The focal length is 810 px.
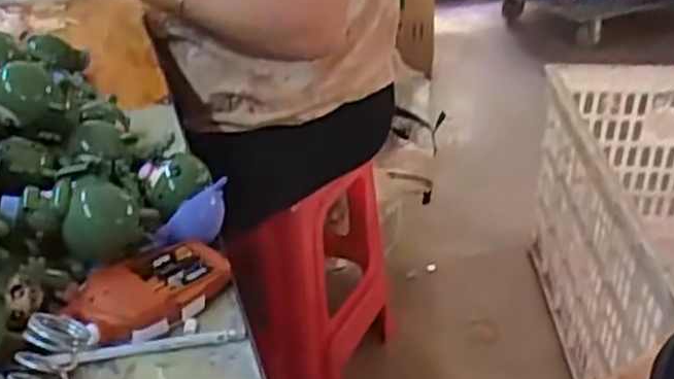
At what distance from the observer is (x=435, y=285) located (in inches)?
70.23

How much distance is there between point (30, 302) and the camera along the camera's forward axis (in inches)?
21.20

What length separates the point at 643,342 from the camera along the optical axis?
115.9 centimetres

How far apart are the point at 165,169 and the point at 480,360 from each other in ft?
3.238

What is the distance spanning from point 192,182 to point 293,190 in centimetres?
52.0

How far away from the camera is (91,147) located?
0.692 metres

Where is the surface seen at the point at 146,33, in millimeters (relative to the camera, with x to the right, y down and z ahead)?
(-260, -213, 1107)

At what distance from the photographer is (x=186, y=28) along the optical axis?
3.546 feet

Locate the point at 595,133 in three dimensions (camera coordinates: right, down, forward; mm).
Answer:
(547, -119, 1737)

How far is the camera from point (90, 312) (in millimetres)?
533

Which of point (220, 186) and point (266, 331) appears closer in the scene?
point (220, 186)

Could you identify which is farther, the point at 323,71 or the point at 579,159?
the point at 579,159

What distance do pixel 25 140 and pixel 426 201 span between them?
4.127ft

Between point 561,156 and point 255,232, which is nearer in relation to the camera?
point 255,232

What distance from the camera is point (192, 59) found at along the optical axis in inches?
43.85

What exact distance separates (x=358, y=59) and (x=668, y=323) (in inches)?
21.23

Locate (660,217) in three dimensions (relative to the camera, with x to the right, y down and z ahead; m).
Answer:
(0.716, 0.063, 1.820)

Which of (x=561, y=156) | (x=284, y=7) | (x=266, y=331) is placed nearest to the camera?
(x=284, y=7)

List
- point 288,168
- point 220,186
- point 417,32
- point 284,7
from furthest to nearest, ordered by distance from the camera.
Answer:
1. point 417,32
2. point 288,168
3. point 284,7
4. point 220,186

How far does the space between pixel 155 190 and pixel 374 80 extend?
544 mm

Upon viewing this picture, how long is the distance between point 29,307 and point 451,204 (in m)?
1.382

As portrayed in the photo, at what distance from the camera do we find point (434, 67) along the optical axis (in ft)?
8.658

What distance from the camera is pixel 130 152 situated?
28.13 inches
